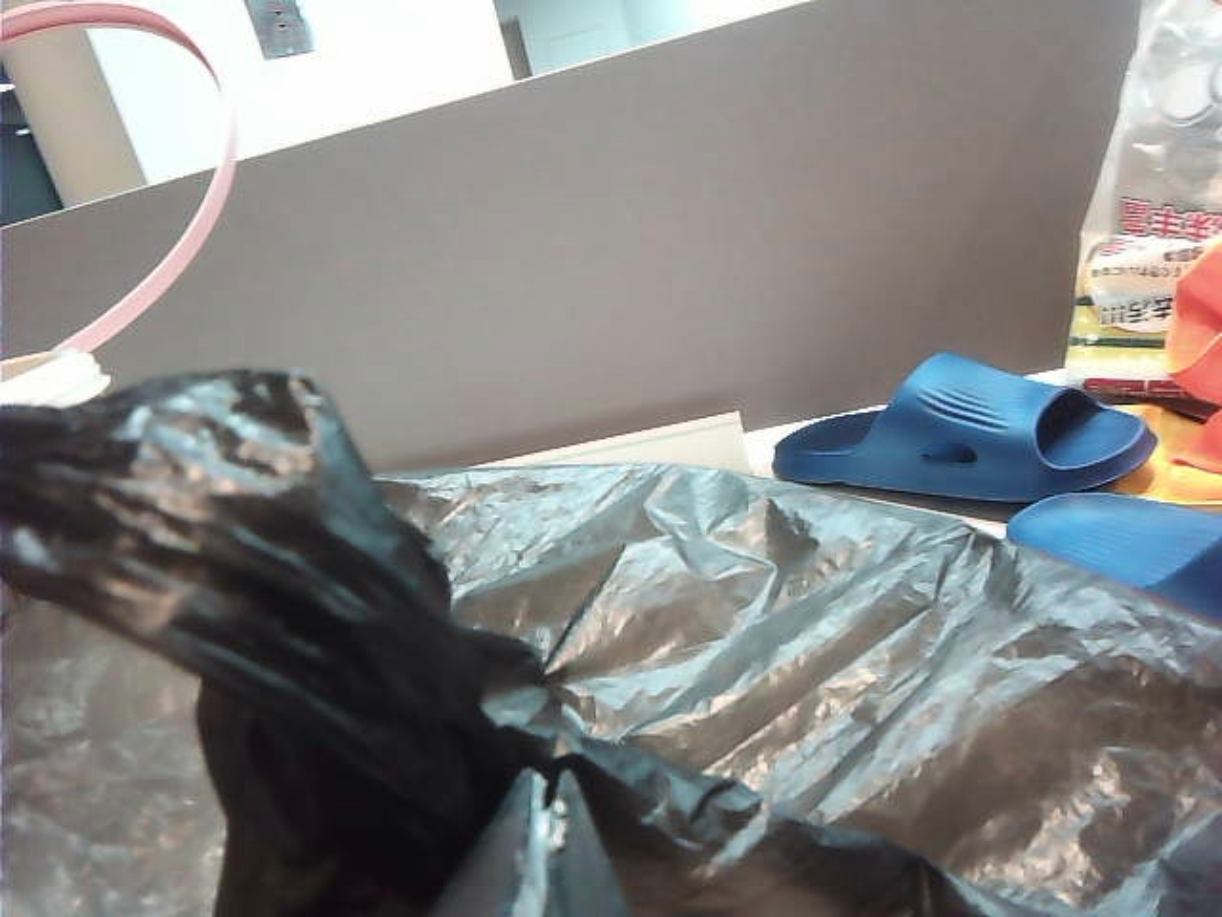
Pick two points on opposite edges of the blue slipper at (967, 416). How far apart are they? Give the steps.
Physical size ≈ 9.5 cm
Endpoints: (959, 497), (973, 362)
Apparent size = √((973 - 959)² + (497 - 362)²) = 136 px
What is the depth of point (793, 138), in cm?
67.3
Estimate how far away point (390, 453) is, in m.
0.81
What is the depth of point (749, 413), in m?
0.77
